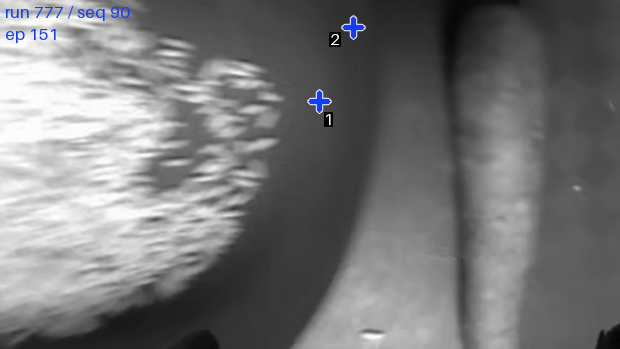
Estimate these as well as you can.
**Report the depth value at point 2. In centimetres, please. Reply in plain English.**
Estimated at 14.2 cm.

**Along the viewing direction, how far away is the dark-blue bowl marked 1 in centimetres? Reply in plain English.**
It's 16.2 cm away.

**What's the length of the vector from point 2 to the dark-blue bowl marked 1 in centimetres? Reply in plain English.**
Around 2.7 cm, point to point.

